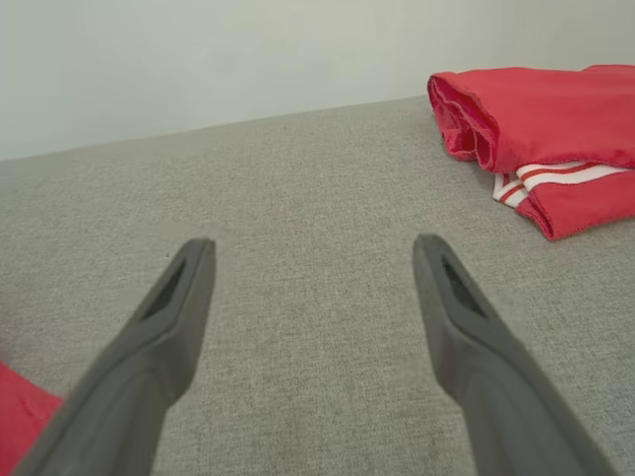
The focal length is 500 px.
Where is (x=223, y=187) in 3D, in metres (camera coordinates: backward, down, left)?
(-0.323, -0.033, 0.061)

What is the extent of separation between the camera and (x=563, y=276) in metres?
0.23

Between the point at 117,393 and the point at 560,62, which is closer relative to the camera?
the point at 117,393

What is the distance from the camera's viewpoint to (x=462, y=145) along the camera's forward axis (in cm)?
31.8

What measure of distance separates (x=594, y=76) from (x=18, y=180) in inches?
16.78

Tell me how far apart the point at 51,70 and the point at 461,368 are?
0.60 metres

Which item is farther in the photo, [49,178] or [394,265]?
[49,178]

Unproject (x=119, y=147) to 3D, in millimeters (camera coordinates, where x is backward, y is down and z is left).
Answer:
(-418, -76, 166)

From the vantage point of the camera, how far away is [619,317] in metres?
0.21

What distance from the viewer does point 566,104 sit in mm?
296

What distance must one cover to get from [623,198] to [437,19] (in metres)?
0.36

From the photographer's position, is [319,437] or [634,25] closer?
[319,437]

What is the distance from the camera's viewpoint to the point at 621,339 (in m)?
0.20

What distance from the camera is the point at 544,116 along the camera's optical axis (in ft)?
0.93

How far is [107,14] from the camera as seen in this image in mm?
519

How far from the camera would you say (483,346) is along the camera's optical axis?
8.2 cm

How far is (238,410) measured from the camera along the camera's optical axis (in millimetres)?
196

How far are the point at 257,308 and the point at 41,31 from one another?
473mm

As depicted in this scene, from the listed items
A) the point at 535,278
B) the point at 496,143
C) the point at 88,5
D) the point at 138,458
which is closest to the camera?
the point at 138,458

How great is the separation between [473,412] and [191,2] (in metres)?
0.54

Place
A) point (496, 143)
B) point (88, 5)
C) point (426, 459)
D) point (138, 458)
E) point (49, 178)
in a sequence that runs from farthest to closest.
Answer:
point (88, 5), point (49, 178), point (496, 143), point (426, 459), point (138, 458)

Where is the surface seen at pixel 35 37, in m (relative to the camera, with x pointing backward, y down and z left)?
(-0.529, -0.218, 0.306)

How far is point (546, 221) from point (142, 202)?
9.33 inches
